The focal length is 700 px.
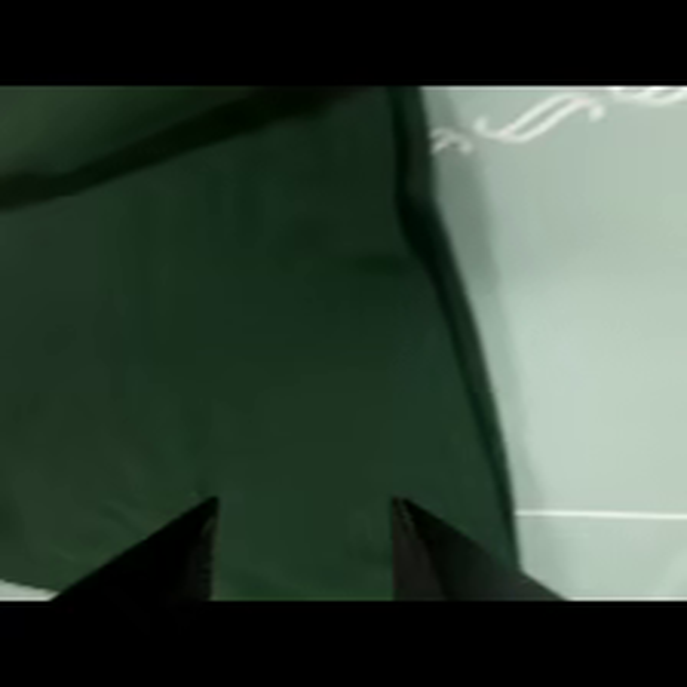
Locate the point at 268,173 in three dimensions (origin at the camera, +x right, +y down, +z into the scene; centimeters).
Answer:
(-1.1, -7.5, 25.2)

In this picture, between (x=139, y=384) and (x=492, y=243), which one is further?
(x=139, y=384)

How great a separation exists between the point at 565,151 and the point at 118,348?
20.5 centimetres

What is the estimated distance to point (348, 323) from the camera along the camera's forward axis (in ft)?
0.83

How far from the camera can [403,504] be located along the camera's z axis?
189 mm

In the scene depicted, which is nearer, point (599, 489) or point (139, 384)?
point (599, 489)

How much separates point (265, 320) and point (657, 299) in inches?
5.34

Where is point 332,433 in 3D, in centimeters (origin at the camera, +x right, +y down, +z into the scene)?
(1.3, 2.0, 27.2)

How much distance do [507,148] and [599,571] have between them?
0.458 ft

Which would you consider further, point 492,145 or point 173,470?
point 173,470

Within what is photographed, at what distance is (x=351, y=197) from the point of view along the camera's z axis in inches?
9.36

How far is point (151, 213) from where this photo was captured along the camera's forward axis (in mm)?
286

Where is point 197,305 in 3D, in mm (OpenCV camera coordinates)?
(-41, -31, 287)

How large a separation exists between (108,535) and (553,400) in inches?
9.55

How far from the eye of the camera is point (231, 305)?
0.28 metres

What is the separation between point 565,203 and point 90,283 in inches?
8.07

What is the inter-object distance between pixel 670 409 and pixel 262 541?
0.575 ft

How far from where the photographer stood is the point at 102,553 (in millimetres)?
375

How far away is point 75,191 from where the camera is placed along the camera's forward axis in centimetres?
30.4

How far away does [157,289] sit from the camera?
0.30 m

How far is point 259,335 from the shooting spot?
0.905 ft
